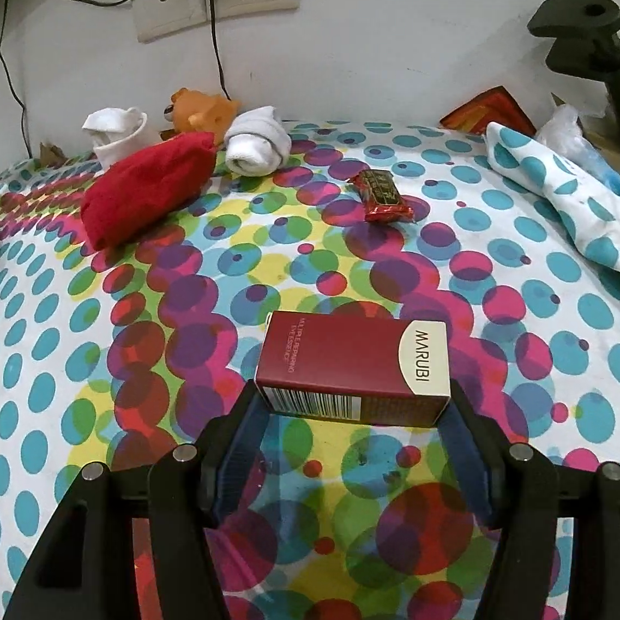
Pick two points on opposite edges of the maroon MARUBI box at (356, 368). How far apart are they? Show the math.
Real size ≈ 6.1 cm
Opposite edges: (258, 360), (450, 377)
Apparent size = √((450 − 258)² + (377 − 360)²) = 193 px
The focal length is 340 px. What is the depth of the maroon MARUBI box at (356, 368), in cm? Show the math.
Depth = focal length × real size / apparent size = 340 × 6.1 / 193 = 10.7 cm
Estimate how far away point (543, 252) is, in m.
0.18
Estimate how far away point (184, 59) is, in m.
0.24
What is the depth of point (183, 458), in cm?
7.0
